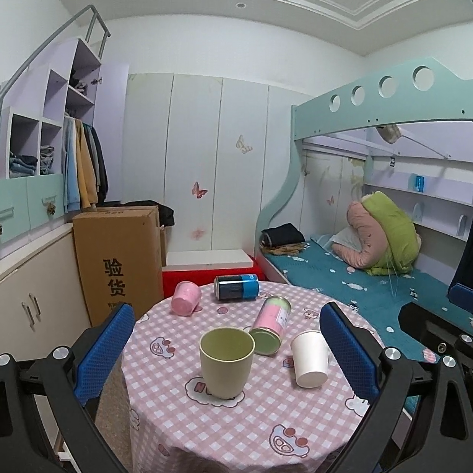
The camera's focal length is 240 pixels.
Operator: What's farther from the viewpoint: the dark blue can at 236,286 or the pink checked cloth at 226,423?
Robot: The dark blue can is further away.
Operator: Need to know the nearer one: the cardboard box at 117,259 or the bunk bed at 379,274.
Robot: the cardboard box
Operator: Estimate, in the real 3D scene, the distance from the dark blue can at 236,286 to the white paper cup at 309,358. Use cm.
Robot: 29.4cm
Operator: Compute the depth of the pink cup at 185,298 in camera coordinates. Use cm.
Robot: 52.5cm or so.
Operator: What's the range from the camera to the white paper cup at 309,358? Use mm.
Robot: Roughly 330mm from the viewpoint.
